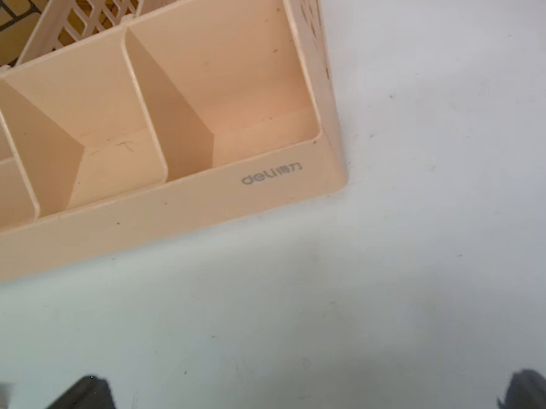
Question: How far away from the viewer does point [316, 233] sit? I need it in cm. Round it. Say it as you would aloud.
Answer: Twenty-two centimetres

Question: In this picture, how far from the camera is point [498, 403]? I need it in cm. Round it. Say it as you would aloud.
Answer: Fifteen centimetres

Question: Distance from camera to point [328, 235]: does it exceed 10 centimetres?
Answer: Yes

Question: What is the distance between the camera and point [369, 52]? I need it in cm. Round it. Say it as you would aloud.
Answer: Twenty-six centimetres

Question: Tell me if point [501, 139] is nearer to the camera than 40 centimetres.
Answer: Yes

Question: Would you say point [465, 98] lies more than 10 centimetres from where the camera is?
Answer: Yes

